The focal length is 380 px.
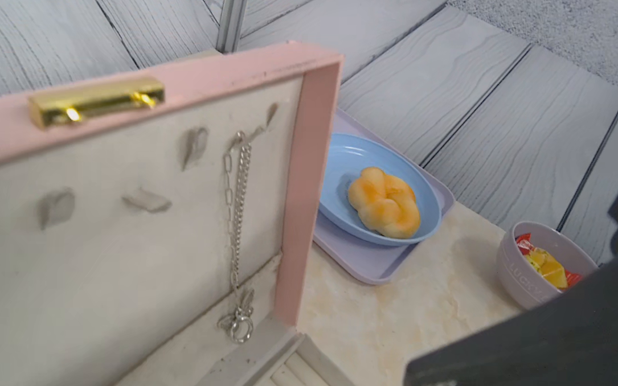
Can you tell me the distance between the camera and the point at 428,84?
0.63 m

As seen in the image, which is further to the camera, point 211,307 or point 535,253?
point 535,253

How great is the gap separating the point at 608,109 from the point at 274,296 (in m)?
0.54

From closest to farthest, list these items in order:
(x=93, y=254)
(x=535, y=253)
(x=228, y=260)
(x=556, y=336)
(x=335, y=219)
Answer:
(x=556, y=336) → (x=93, y=254) → (x=228, y=260) → (x=335, y=219) → (x=535, y=253)

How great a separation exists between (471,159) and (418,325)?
0.33 metres

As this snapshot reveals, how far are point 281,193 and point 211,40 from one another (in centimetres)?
57.2

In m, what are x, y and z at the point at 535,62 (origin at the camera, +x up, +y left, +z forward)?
(0.167, -0.302, 0.569)

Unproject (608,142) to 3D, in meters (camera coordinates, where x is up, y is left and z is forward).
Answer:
(0.065, -0.397, 0.575)

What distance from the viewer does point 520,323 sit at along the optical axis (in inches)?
3.44

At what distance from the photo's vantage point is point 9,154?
0.07 m

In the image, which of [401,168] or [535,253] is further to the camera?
[401,168]

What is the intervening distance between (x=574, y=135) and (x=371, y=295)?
1.285 feet

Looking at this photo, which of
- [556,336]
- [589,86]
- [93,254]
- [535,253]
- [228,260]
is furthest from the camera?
[589,86]

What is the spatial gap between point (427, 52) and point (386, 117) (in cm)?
11.1

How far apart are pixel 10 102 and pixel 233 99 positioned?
7.3 cm

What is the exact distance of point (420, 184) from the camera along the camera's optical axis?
547mm

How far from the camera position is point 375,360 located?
1.169ft

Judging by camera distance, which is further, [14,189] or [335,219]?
[335,219]

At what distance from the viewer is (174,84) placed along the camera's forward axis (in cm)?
10.9

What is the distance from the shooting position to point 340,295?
391 millimetres

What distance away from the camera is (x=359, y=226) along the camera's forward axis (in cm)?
46.5

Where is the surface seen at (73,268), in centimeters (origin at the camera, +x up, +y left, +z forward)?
(-2.3, 7.5, 11.2)

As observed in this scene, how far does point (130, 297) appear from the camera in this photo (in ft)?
0.46
